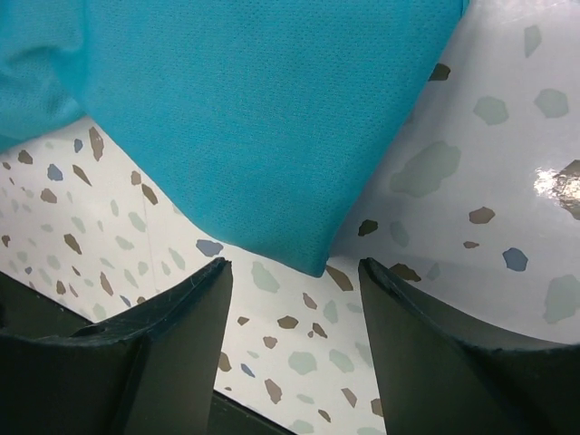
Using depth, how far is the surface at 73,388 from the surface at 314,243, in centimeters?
9.6 centimeters.
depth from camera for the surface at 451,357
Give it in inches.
2.4 inches.
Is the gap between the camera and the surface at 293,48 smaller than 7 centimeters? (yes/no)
No.
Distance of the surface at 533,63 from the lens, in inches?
4.2 inches.
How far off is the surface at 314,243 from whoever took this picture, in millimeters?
137 millimeters.
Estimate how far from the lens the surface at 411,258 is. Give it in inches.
5.8 inches.
